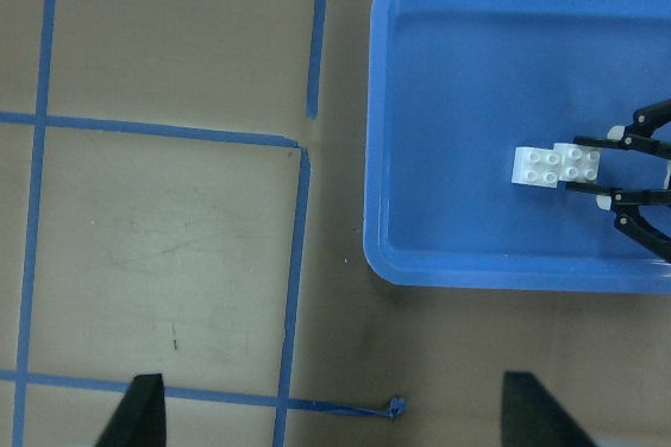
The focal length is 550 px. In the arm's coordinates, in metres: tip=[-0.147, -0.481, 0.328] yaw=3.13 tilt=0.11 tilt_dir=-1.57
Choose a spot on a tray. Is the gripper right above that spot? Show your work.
Tray: pixel (445, 190)
Going straight down, the gripper lands at: (311, 243)
Offset right in the picture ≈ 0.119 m
Offset up in the picture ≈ 0.045 m
Picture right, in the arm's axes = (cos(yaw), sin(yaw)) = (cos(3.13), sin(3.13)) = (-1.000, 0.012)
Picture up, in the arm's axes = (-sin(yaw), cos(yaw)) = (-0.012, -1.000)
Move = offset right × picture right + offset up × picture up = 0.119 × (-1.000, 0.012) + 0.045 × (-0.012, -1.000) = (-0.120, -0.044) m
Goal = tip + move = (-0.147, -0.481) + (-0.120, -0.044) = (-0.267, -0.525) m
Length of the move = √((-0.120)² + (-0.044)²) = 0.128 m
Lined up (within 0.02 m)? 0.128 ≥ 0.02, so no
